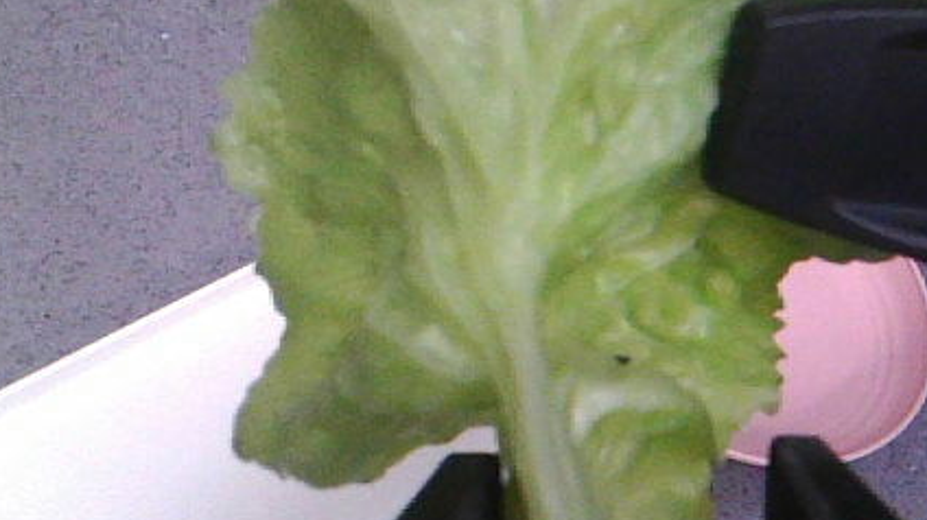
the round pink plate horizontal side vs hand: right
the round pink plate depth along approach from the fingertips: 15.3 inches
